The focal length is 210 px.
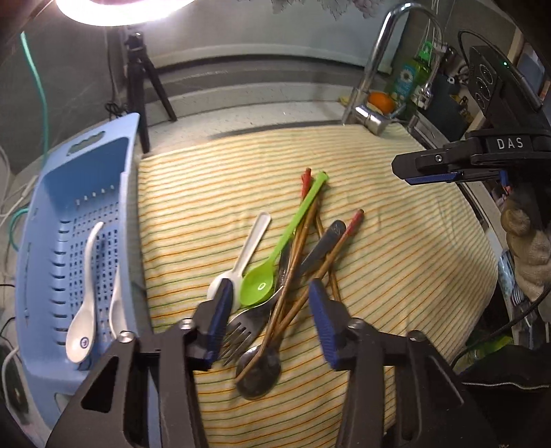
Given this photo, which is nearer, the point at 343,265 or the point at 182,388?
the point at 182,388

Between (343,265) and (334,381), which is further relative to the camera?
(343,265)

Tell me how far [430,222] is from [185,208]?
0.321m

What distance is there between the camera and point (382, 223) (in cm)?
23.0

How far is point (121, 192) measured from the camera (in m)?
0.155

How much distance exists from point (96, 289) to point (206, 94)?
378 mm

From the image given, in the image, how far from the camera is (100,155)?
0.195 meters

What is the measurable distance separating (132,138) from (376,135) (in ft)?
1.283

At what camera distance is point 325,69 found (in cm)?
39.9

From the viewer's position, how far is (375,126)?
32.2 centimetres

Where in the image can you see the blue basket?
(51,220)

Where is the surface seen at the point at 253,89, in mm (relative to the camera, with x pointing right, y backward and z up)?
(-37, -370, 290)

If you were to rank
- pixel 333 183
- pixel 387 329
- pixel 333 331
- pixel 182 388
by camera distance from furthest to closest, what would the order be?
pixel 333 183 > pixel 387 329 > pixel 333 331 > pixel 182 388

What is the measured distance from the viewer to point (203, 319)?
7.9 cm

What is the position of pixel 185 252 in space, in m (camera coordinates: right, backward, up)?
(-0.081, -0.186, -0.022)

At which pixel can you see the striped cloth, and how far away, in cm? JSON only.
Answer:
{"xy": [395, 241], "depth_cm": 22.0}

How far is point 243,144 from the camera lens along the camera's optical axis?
0.268 m

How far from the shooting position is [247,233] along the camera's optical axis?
20.5 centimetres

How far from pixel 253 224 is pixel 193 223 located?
0.200 ft
